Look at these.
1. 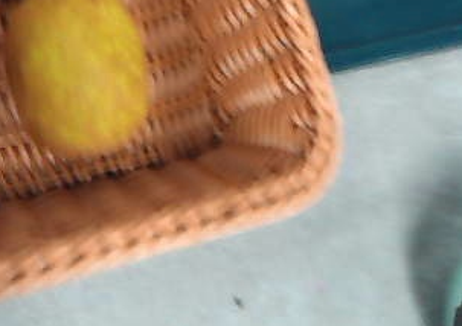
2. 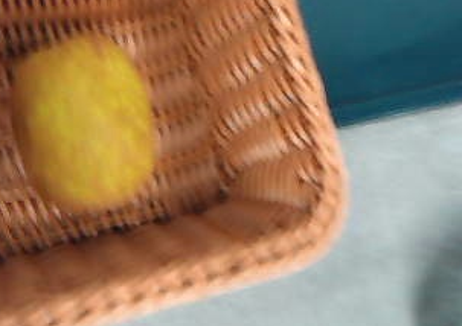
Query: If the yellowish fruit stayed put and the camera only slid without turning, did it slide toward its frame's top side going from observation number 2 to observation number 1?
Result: No.
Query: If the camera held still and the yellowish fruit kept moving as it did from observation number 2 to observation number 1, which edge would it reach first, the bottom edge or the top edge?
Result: The top edge.
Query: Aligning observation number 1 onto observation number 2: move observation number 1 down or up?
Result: Down.
